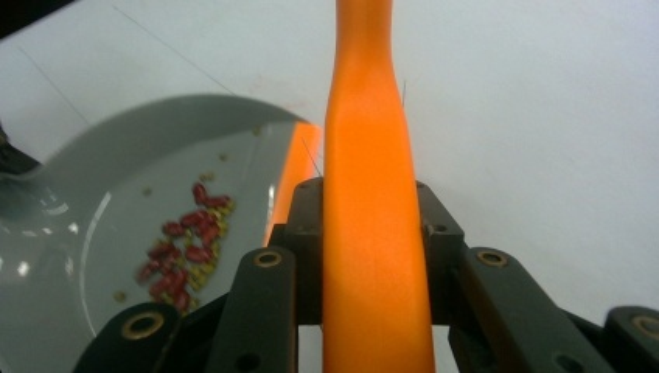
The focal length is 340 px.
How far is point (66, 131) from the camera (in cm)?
25.8
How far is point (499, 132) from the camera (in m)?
0.206
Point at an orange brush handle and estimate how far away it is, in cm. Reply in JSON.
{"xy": [376, 306], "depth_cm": 7.0}
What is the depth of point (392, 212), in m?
0.079
